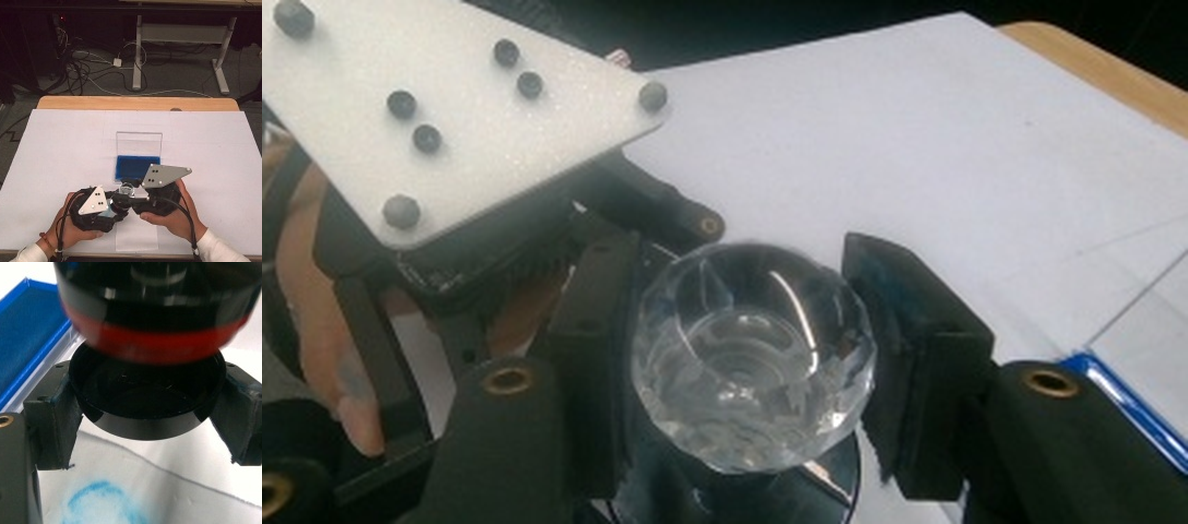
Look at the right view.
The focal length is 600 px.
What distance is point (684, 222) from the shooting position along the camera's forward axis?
0.568ft

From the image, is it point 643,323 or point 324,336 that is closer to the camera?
point 643,323

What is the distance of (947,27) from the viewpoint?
1.743ft

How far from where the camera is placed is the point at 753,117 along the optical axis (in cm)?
41.8

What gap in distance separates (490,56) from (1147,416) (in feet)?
0.87

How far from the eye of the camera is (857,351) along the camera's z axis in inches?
3.54

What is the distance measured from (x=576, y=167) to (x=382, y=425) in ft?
0.26

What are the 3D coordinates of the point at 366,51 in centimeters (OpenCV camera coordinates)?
(-6.2, -3.6, 10.0)

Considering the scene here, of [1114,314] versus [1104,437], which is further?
[1114,314]

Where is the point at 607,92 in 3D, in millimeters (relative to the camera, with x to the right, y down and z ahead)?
(-23, -33, 117)

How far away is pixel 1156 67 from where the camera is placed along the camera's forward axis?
4.223 feet

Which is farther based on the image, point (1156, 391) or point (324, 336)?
point (1156, 391)

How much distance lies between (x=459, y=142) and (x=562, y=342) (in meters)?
0.05

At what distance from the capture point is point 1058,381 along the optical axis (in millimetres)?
76

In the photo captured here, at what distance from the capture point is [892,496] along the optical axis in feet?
0.75

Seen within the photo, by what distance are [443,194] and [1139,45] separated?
153.1 centimetres

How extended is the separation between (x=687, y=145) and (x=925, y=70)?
0.686 feet

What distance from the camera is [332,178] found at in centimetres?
9.5

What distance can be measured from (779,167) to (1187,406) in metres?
0.23

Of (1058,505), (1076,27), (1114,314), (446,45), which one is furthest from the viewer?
(1076,27)

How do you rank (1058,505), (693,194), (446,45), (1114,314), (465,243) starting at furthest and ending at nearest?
1. (693,194)
2. (1114,314)
3. (465,243)
4. (446,45)
5. (1058,505)

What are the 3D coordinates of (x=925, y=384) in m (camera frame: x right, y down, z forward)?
(0.026, 0.016, 0.080)

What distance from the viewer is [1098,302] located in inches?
12.02
